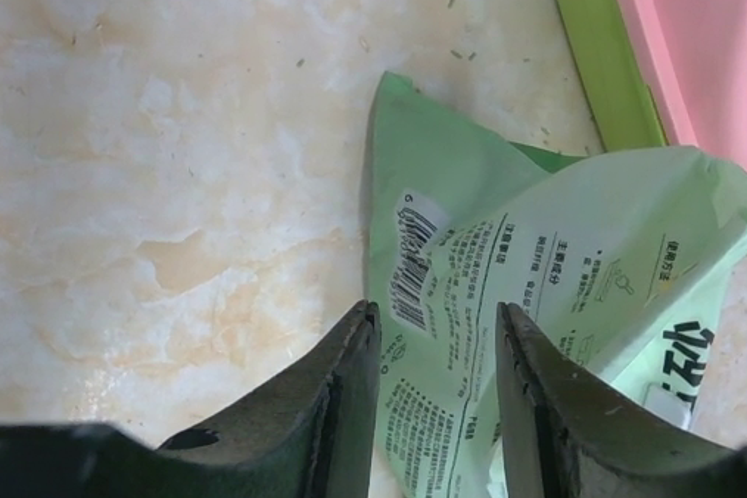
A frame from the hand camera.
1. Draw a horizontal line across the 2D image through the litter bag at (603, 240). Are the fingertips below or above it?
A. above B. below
B
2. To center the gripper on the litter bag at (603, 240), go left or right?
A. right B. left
A
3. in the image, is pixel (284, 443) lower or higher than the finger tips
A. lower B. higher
A
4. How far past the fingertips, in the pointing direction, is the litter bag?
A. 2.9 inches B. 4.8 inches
A
